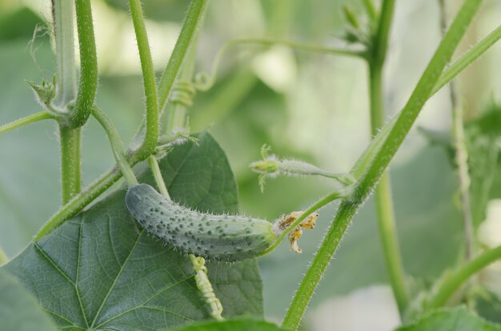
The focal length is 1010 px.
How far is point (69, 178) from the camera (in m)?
0.607
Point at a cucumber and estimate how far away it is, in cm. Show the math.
Pixel: (199, 227)
Edge pixels: (126, 203), (266, 248)
Apparent size = √((266 - 126)² + (248 - 203)²) = 147 px
True size ≈ 8.0 cm
Depth = focal length · true size / apparent size = 1010 · 8.0 / 147 = 55.0 cm
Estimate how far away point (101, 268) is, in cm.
58.7
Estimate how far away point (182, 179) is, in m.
0.613
